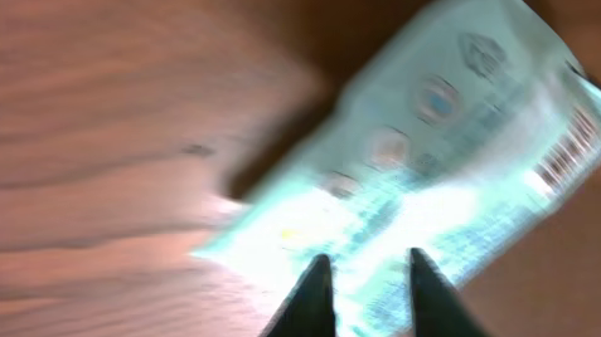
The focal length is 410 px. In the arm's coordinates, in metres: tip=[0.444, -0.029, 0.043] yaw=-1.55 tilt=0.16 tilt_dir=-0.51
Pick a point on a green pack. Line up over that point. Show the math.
Green pack: at (473, 127)
Spot straight below the gripper: (349, 214)
Gap right in the picture ≈ 0.036 m
Gap up in the picture ≈ 0.029 m
Picture right, in the arm's axes = (cos(yaw), sin(yaw)) = (cos(-1.55), sin(-1.55)) = (0.021, -1.000)
Picture up, in the arm's axes = (-sin(yaw), cos(yaw)) = (1.000, 0.021)
Move = gap right × picture right + gap up × picture up = 0.036 × (0.021, -1.000) + 0.029 × (1.000, 0.021) = (0.030, -0.035) m
Goal = tip + move = (0.444, -0.029) + (0.030, -0.035) = (0.474, -0.064) m
Distance to move = √(0.030² + (-0.035)²) = 0.046 m
Lined up already (within 0.02 m)? 0.046 ≥ 0.02, so no
